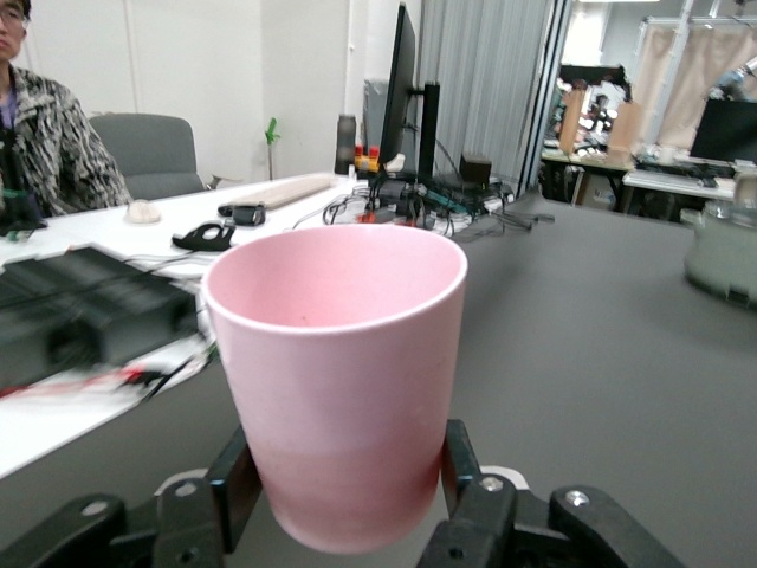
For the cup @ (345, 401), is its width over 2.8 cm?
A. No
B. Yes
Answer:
B
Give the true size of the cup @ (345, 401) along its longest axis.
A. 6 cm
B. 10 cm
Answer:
B
